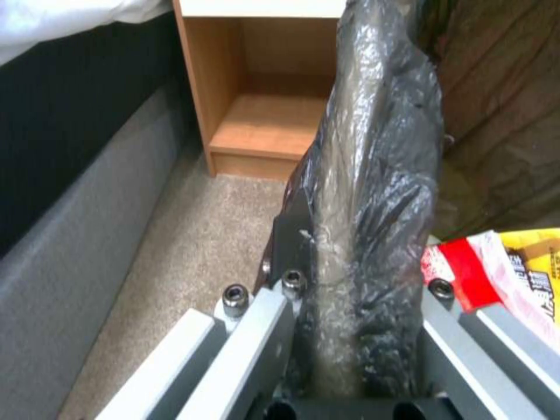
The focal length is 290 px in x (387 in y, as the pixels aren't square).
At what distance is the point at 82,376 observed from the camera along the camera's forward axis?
439 mm

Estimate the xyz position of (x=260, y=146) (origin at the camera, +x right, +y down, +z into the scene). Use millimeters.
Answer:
(-42, -115, 638)

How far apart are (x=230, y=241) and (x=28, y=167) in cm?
33.3

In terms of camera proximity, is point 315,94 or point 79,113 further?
point 315,94

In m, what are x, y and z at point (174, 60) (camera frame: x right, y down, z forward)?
(-0.215, -0.238, 0.578)

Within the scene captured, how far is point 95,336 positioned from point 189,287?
0.159 m

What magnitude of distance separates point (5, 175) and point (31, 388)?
20.6cm

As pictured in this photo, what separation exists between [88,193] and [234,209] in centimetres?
28.4

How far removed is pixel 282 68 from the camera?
0.808 metres

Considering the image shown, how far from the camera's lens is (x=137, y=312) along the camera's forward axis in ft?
1.638

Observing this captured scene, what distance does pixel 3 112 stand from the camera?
29.0 cm

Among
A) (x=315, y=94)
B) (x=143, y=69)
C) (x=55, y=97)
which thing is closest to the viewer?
(x=55, y=97)

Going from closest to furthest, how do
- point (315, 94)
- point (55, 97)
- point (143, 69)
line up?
point (55, 97)
point (143, 69)
point (315, 94)

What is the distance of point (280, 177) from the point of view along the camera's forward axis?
0.665 meters

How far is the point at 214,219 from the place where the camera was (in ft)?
2.025

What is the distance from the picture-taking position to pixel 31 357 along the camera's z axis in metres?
0.351

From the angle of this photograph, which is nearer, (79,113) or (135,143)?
(79,113)

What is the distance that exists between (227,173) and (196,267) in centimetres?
21.2

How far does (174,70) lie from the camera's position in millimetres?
585

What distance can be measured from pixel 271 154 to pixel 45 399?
1.596ft

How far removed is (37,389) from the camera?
0.366 meters

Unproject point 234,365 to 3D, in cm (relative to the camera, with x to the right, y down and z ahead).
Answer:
(-1.1, 2.9, 7.1)

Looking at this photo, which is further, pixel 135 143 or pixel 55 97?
pixel 135 143
